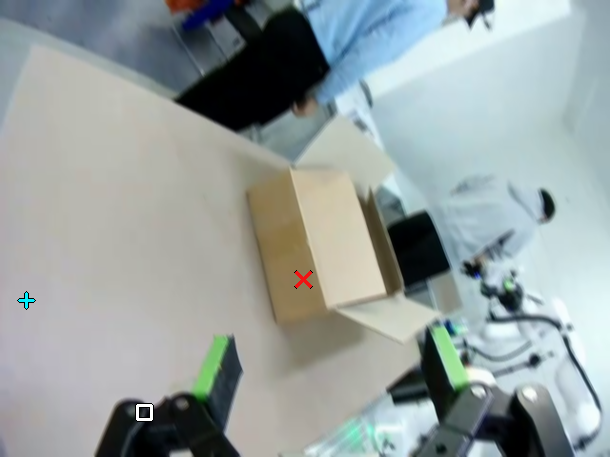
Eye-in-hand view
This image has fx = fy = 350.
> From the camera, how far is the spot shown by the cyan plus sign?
27.6 cm.
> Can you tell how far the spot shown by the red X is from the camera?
62.1 cm.
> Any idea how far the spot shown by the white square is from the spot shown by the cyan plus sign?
30.3 cm.
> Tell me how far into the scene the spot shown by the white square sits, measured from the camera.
8.6 cm.
